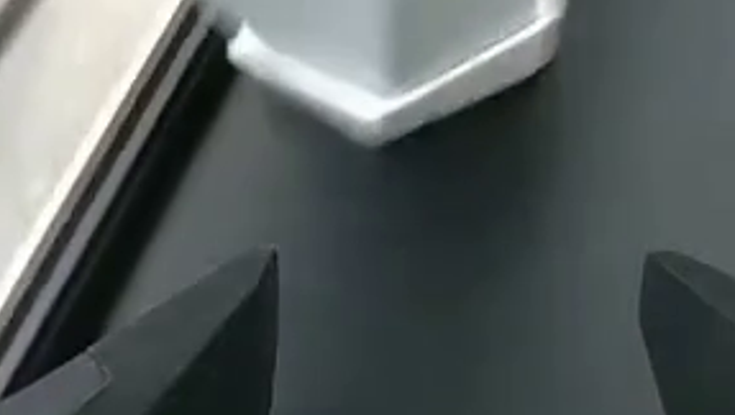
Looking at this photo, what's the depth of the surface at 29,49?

Around 157.8 cm.

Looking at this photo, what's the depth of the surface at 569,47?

Around 29.2 cm.

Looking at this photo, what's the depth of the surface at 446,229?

Around 27.4 cm.

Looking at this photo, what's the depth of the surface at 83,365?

Around 7.4 cm.

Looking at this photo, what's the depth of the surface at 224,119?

Around 31.7 cm.

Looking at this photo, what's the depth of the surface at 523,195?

Around 27.2 cm.

